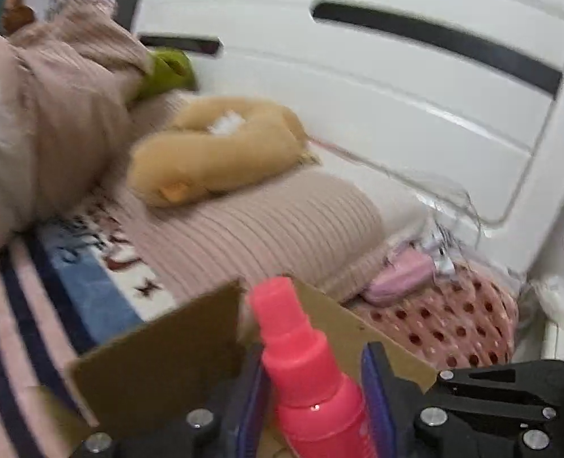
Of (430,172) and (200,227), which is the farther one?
(430,172)

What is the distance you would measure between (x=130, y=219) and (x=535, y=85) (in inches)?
28.26

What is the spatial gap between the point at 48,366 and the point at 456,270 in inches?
24.11

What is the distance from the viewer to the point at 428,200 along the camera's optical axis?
60.9cm

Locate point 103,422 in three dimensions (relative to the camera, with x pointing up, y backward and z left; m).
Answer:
(-0.121, -0.180, 0.121)

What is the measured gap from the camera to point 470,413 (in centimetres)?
11.9

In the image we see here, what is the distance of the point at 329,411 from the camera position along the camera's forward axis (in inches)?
3.81

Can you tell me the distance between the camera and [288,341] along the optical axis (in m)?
0.095

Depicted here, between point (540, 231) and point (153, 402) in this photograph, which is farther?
point (540, 231)

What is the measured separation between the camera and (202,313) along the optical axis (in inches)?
8.39

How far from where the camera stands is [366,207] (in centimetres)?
49.3

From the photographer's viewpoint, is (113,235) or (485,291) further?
(113,235)

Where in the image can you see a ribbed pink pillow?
[261,230]

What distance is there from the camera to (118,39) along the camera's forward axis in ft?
1.740

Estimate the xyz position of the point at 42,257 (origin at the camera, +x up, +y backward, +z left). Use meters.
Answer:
(-0.036, -0.467, 0.393)

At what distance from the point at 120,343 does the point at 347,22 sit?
28.04 inches

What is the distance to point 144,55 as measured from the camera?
0.589 meters

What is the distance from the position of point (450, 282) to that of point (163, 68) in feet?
2.539
